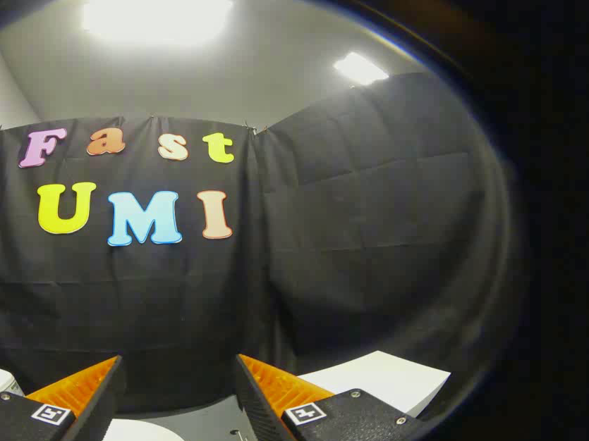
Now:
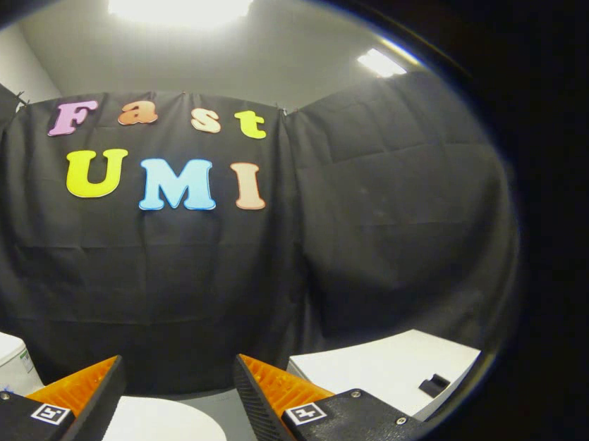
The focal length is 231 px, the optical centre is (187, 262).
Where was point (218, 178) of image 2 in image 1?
[184, 209]
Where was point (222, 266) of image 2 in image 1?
[191, 296]
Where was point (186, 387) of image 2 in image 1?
[167, 408]
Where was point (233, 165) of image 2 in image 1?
[200, 194]
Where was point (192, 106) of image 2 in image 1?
[159, 131]
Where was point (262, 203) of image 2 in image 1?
[228, 232]
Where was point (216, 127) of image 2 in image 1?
[183, 154]
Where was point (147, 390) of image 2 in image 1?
[131, 412]
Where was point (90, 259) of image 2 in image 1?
[65, 294]
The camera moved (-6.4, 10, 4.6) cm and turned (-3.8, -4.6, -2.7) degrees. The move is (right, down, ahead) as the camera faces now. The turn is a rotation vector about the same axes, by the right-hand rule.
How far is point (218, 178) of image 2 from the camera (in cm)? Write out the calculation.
Same point in image 1: (184, 209)
Lens distortion: too large to triangulate
Estimated depth ≈ 114.9 cm
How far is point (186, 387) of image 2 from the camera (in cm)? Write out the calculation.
Same point in image 1: (167, 408)
Lens distortion: too large to triangulate
Estimated depth ≈ 110.6 cm
